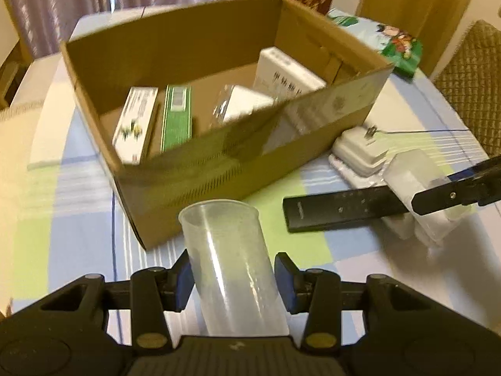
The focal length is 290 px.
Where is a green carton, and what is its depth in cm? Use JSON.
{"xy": [177, 116], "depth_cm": 29.2}
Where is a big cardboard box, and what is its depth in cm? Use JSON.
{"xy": [243, 156], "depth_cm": 23.9}
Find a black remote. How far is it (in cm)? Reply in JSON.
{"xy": [344, 207], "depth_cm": 29.1}
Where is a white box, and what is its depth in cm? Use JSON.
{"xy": [284, 71], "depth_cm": 34.5}
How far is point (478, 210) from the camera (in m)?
0.343
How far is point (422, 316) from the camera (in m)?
0.061
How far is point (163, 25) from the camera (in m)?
0.308
